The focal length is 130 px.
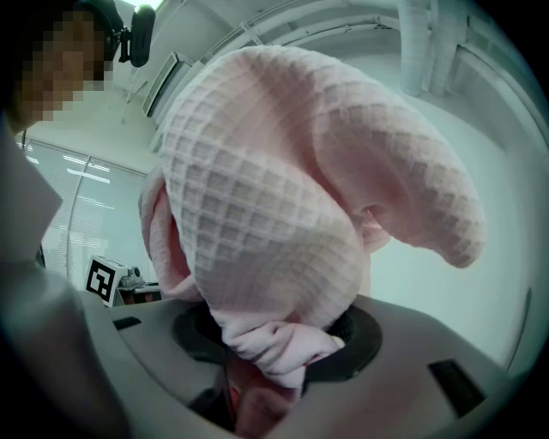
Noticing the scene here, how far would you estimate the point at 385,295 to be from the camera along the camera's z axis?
1.151 feet

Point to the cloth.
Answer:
[282,215]

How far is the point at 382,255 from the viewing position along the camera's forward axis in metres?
0.40

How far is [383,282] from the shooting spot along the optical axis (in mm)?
367

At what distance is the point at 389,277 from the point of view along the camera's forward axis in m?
0.36

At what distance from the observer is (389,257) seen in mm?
385

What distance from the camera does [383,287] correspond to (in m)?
0.36

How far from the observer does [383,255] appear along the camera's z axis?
40.0 centimetres
